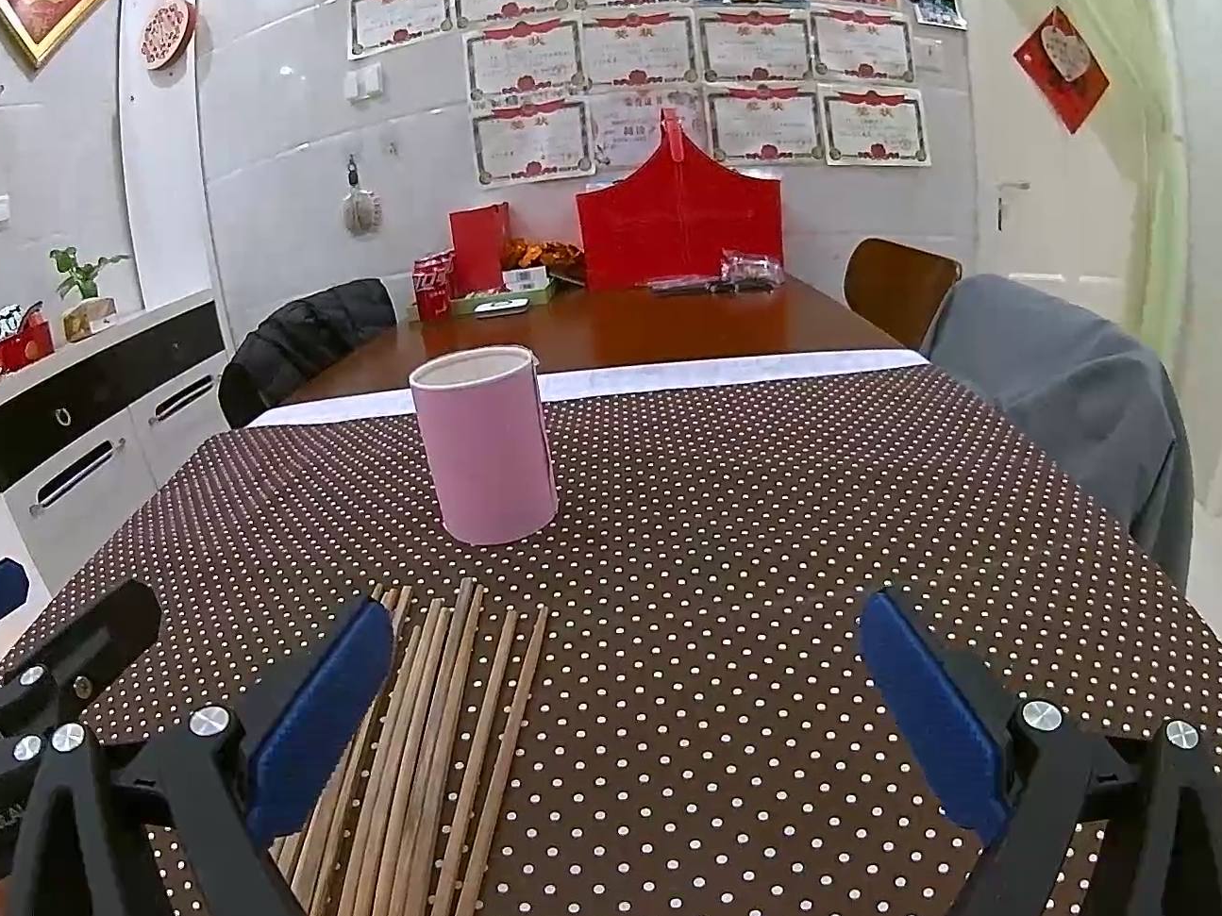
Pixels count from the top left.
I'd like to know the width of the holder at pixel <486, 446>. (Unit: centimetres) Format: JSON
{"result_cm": 7.8}

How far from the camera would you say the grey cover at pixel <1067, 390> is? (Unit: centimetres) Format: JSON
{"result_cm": 44.4}

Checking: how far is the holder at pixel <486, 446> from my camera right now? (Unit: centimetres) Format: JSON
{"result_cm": 34.0}

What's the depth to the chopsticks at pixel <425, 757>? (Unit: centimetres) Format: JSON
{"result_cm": 20.8}

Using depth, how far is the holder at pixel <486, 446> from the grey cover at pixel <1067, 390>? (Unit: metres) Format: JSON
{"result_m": 0.522}

